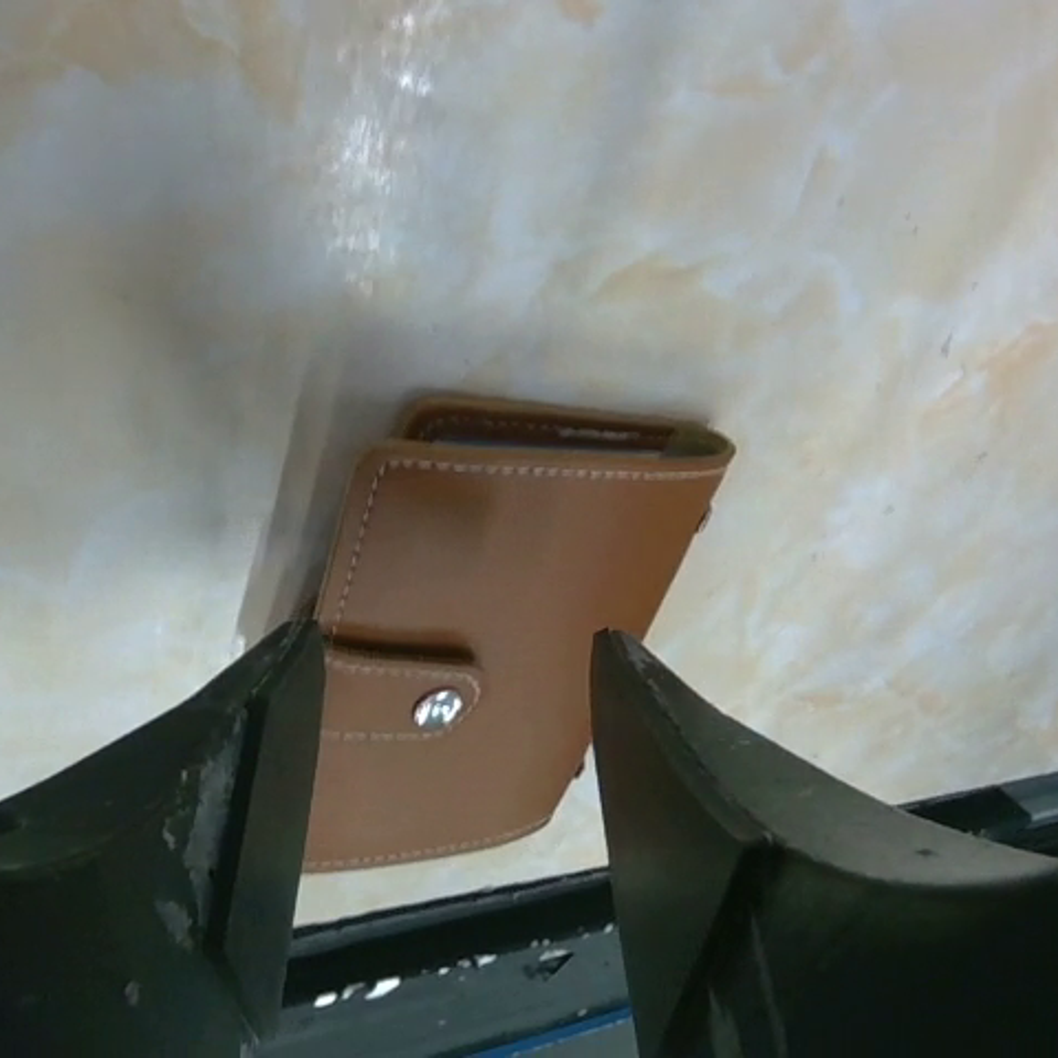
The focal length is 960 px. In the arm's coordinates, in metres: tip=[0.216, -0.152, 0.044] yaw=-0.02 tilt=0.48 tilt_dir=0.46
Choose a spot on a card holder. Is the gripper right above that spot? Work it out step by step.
Card holder: at (521, 519)
Spot straight below the gripper: (404, 582)
Error right in the image ≈ 0.021 m
Error up in the image ≈ 0.008 m
Image right, in the arm's axes = (cos(yaw), sin(yaw)) = (cos(-0.02), sin(-0.02)) = (1.000, -0.020)
Image up, in the arm's axes = (-sin(yaw), cos(yaw)) = (0.020, 1.000)
Move = error right × image right + error up × image up = 0.021 × (1.000, -0.020) + 0.008 × (0.020, 1.000) = (0.021, 0.008) m
New position = tip + move = (0.216, -0.152) + (0.021, 0.008) = (0.237, -0.144) m
Length of the move = √(0.021² + 0.008²) = 0.022 m
Lined up (within 0.02 m)? 0.022 ≥ 0.02, so no
